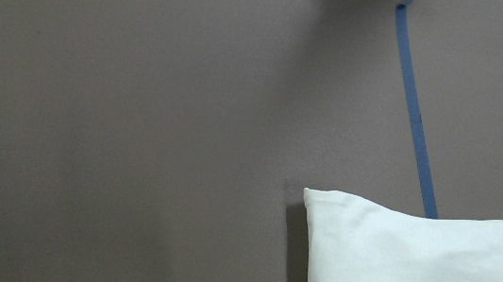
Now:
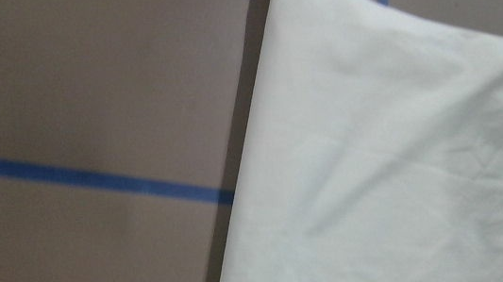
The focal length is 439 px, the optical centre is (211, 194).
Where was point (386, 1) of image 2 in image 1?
[433, 213]
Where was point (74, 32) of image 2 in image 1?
out of view
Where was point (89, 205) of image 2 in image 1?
out of view
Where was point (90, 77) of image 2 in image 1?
out of view
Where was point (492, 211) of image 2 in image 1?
out of view
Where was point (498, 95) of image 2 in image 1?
out of view
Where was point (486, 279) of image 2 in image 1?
out of view
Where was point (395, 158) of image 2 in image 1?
out of view
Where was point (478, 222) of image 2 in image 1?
out of view
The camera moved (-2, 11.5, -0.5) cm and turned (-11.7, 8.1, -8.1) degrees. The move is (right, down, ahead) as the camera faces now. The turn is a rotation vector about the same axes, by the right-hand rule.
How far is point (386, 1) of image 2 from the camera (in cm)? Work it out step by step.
Match in image 1: (433, 213)
Lens distortion: small
Corrected for the turn = (433, 213) rotated by (11.7, -8.1, 8.1) degrees = (362, 150)
Parallax in y = 150 - 1 = 149 px
Pixels from centre = 150 - 194 = -44 px
Depth = (focal length * move down - pixels from centre * move ahead) / parallax = (439 * 11.5 - (-44) * (-0.5)) / 149 = (5048.5 - 22) / 149 = 5026.5 / 149 = 33.7 cm
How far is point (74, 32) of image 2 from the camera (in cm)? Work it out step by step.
Match in image 1: out of view, so can't triangulate
Depth: about 25.6 cm
